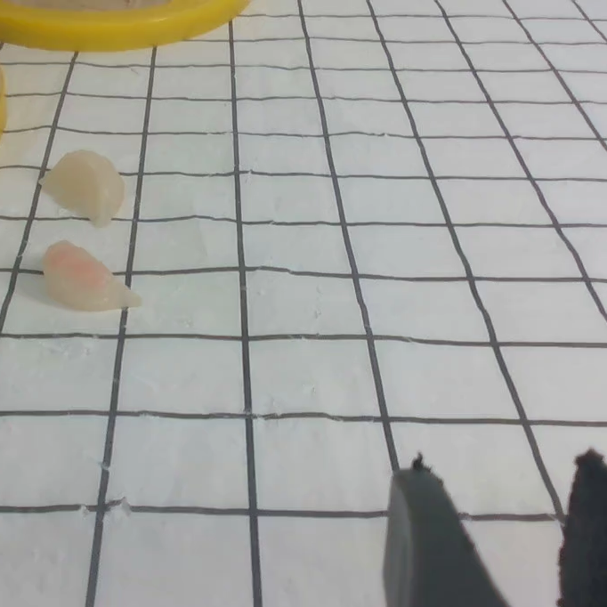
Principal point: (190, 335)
Operator: Tell me the coordinates of the pale pinkish crescent dumplings in the camera's frame of reference, where the axes are x right, y down, z forward, in cm.
Robot: (-4.1, -2.0, 31.4)
